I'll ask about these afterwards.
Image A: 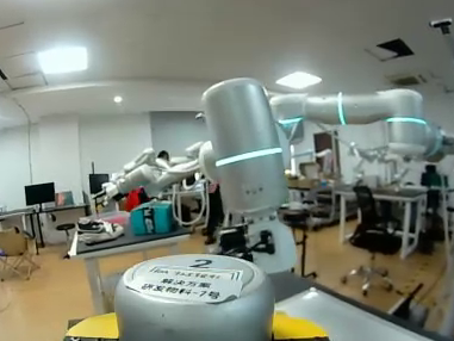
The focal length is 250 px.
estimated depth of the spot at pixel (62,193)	391cm.
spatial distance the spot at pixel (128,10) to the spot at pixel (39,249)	416cm.
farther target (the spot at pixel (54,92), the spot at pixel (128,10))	The spot at pixel (54,92).
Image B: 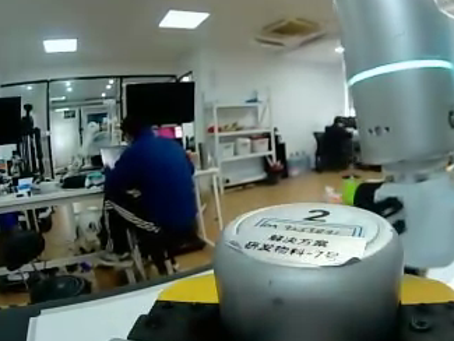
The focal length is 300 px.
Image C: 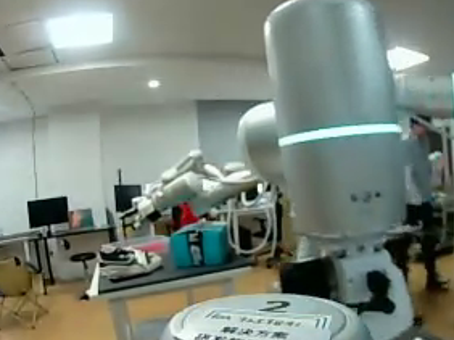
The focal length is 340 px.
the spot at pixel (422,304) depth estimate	236cm.
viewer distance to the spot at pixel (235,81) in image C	462cm.
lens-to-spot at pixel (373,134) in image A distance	409cm.
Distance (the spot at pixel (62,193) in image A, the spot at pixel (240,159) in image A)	469cm.
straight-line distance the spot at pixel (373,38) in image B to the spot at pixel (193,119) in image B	246cm.
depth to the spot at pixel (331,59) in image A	323cm.
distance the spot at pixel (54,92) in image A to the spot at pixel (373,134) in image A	536cm.
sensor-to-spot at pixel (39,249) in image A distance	349cm.
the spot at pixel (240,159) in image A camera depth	33cm.
